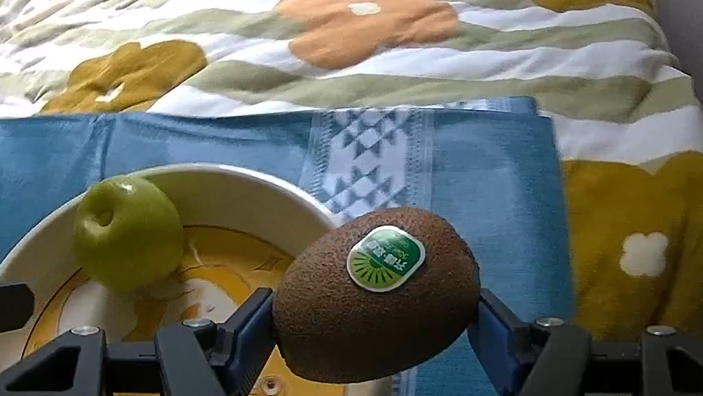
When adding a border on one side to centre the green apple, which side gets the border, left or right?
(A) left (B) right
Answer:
(A) left
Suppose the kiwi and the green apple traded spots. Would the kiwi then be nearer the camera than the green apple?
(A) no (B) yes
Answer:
(A) no
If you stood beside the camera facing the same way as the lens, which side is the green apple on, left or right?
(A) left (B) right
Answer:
(A) left
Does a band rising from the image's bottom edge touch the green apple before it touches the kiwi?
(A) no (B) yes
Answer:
(A) no
